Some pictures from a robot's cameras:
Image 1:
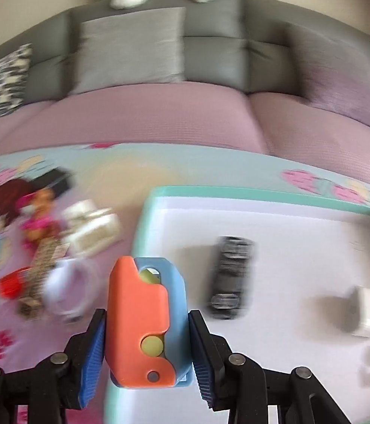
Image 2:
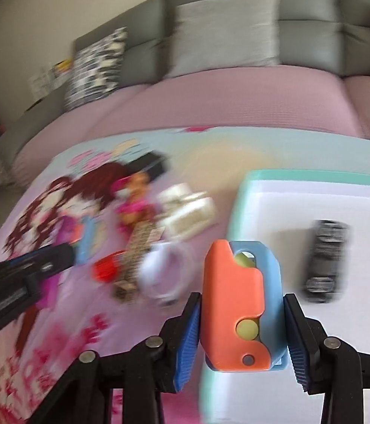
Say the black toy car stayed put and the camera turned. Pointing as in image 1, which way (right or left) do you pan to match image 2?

left

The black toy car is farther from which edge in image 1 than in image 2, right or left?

right

